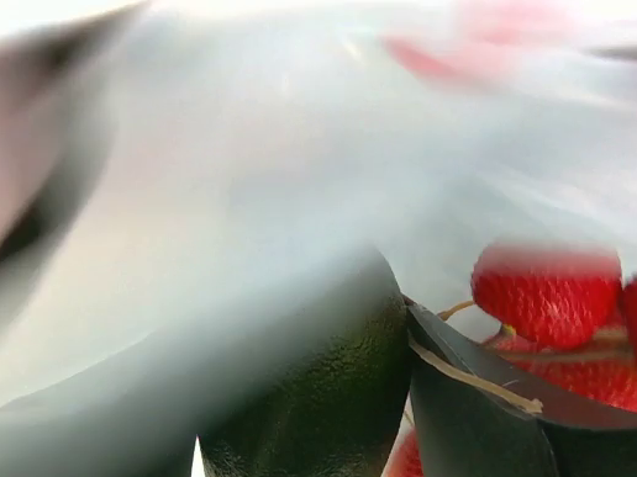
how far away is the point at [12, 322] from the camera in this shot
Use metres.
0.222
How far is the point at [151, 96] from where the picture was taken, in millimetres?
238
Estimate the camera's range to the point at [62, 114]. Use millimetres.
237
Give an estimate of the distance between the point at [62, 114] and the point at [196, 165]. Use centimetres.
7.3
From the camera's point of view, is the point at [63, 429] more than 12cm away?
no
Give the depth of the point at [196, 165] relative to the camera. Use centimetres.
23.3
